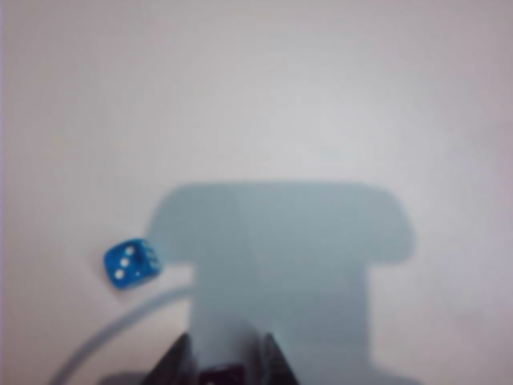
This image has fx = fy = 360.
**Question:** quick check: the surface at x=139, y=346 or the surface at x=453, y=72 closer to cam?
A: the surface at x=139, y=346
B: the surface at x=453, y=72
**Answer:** A

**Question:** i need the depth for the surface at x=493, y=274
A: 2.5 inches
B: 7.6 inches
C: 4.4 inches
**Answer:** C

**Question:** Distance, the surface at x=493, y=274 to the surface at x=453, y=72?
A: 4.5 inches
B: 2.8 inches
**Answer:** B

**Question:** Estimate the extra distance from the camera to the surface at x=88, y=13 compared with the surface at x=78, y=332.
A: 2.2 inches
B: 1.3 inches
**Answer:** B

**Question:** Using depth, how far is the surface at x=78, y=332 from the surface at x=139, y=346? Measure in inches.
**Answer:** 0.8 inches.

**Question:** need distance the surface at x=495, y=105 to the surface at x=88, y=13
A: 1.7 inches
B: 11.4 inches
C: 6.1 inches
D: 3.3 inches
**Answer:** C

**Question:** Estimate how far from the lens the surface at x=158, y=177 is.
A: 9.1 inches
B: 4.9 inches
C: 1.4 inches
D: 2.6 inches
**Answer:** B

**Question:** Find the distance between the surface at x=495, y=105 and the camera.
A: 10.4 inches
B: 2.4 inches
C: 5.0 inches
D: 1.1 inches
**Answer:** C

